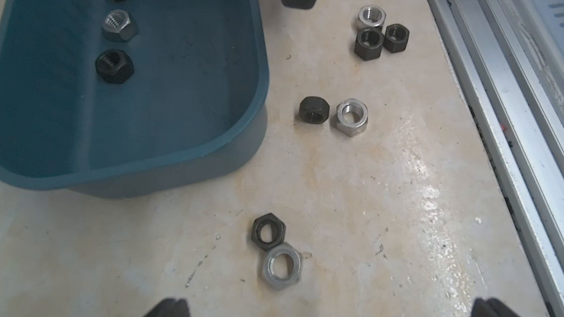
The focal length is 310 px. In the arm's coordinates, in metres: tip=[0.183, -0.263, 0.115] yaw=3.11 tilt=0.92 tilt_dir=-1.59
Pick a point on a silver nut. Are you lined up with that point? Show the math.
Silver nut: at (351, 116)
Where the gripper would land if lowered vertically: (323, 300)
Offset right in the image ~ 0.023 m
Offset up in the image ~ 0.120 m
Image right, in the arm's axes = (cos(yaw), sin(yaw)) = (cos(3.11), sin(3.11)) = (-1.000, 0.032)
Image up, in the arm's axes = (-sin(yaw), cos(yaw)) = (-0.032, -1.000)
Move = offset right * image right + offset up * image up = 0.023 * (-1.000, 0.032) + 0.120 * (-0.032, -1.000) = (-0.027, -0.119) m
Target = tip + move = (0.183, -0.263) + (-0.027, -0.119) = (0.156, -0.382) m
Length of the move = sqrt((-0.027)**2 + (-0.119)**2) = 0.122 m
Lined up (within 0.02 m)? 0.122 >= 0.02, so no
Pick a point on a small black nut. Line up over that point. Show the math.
Small black nut: at (369, 37)
Where the gripper would land if lowered vertically: (323, 300)
Offset right in the image ~ 0.041 m
Offset up in the image ~ 0.190 m
Image right, in the arm's axes = (cos(yaw), sin(yaw)) = (cos(3.11), sin(3.11)) = (-1.000, 0.032)
Image up, in the arm's axes = (-sin(yaw), cos(yaw)) = (-0.032, -1.000)
Move = offset right * image right + offset up * image up = 0.041 * (-1.000, 0.032) + 0.190 * (-0.032, -1.000) = (-0.047, -0.189) m
Target = tip + move = (0.183, -0.263) + (-0.047, -0.189) = (0.136, -0.452) m
Length of the move = sqrt((-0.047)**2 + (-0.189)**2) = 0.195 m
Lined up before the move (within 0.02 m)? 0.195 >= 0.02, so no
